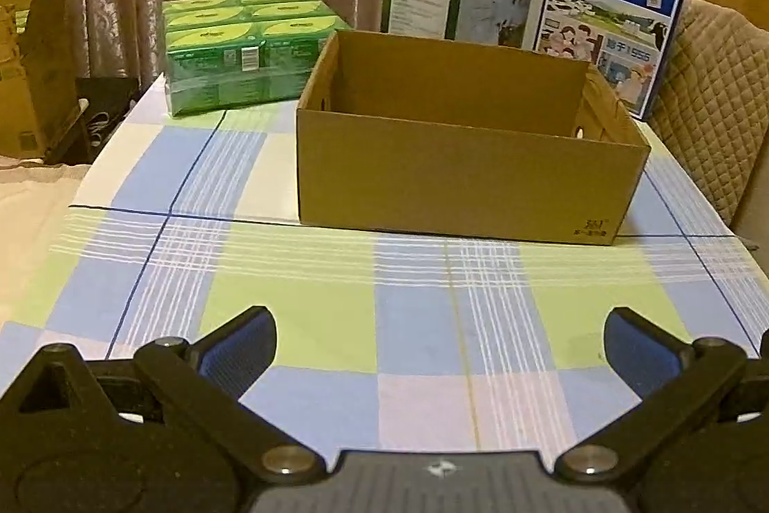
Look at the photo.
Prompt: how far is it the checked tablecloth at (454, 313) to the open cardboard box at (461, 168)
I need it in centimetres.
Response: around 13.0 centimetres

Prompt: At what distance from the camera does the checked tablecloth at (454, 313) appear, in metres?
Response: around 0.436 metres

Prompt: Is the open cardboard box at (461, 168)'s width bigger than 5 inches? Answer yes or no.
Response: yes

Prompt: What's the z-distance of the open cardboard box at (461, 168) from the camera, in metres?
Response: around 0.468 metres

